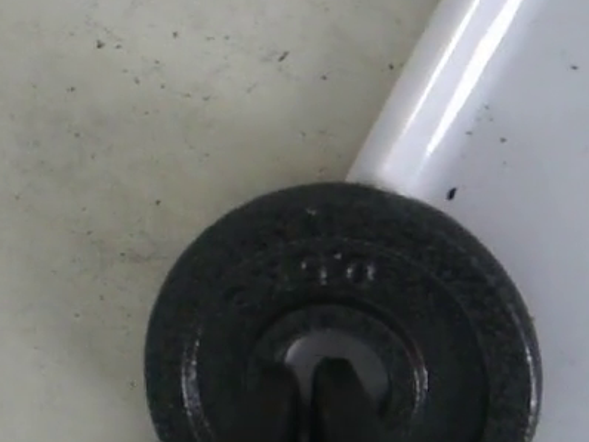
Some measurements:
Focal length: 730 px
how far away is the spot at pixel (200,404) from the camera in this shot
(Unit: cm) around 17.7 centimetres
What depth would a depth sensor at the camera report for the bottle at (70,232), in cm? no bottle visible
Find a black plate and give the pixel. (426,296)
